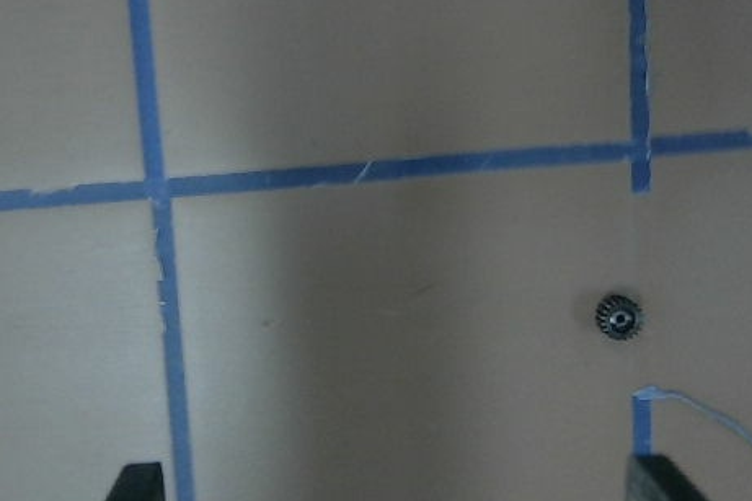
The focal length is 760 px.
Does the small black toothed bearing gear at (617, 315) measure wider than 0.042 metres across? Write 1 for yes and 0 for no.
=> 0
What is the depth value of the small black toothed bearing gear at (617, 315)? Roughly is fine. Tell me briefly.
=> Roughly 0.39 metres from the viewpoint.
